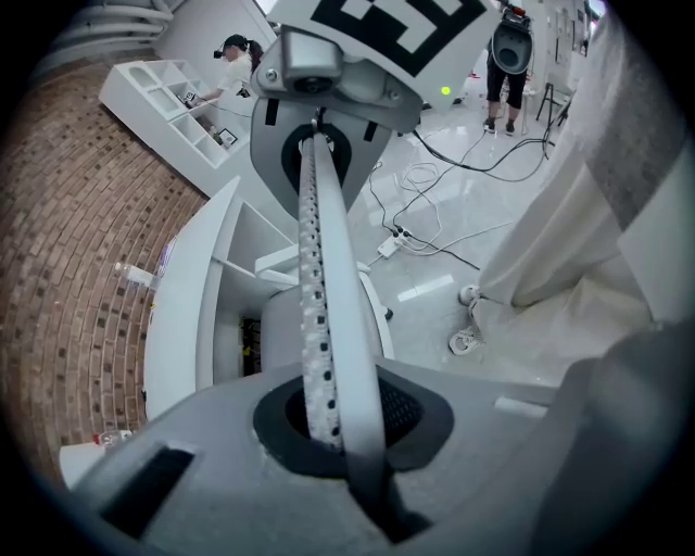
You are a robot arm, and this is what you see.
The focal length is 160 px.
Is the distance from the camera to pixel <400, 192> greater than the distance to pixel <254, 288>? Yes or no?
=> yes
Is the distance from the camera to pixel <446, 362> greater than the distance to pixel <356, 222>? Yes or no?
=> no
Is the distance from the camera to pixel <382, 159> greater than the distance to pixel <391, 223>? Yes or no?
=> yes
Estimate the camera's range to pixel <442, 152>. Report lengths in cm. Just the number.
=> 118.1
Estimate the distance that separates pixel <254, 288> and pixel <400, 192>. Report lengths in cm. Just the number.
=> 117.3
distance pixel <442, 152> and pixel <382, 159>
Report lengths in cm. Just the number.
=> 57.2
